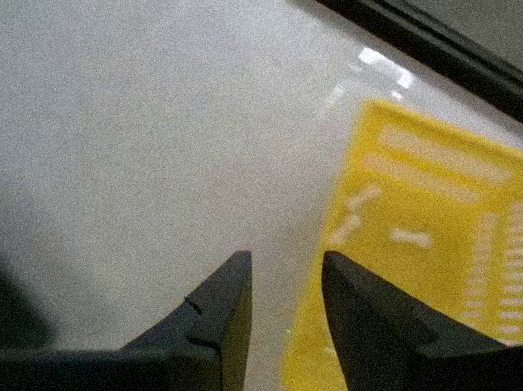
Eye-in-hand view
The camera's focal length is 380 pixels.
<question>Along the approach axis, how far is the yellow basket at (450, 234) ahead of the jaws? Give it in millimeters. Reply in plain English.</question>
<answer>About 124 mm along the axis.</answer>
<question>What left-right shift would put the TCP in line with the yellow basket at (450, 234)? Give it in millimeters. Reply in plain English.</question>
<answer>About 110 mm right.</answer>
